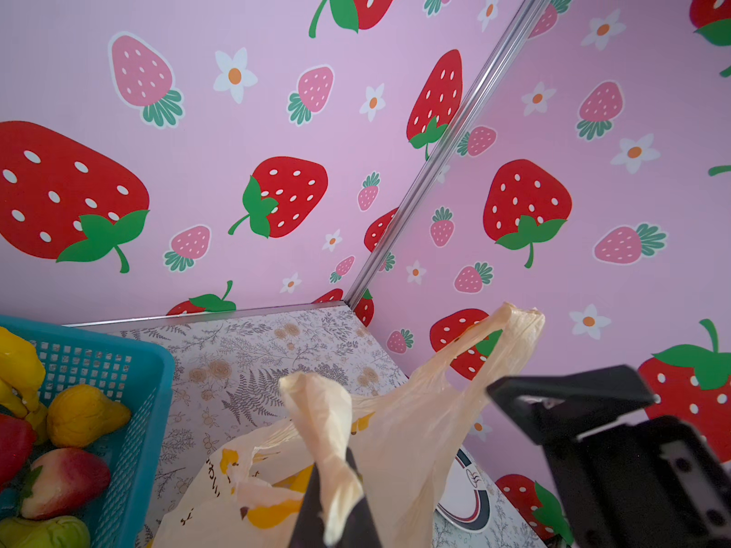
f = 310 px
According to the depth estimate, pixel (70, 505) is 10.6 in from the camera.
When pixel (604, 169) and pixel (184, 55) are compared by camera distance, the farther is pixel (604, 169).
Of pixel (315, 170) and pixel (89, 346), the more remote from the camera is pixel (315, 170).
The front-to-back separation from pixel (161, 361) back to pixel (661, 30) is 9.4 in.
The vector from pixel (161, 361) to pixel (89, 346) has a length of 3.2 in.
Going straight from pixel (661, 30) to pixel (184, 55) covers 30.8 in.
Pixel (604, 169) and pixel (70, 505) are 36.6 in apart.
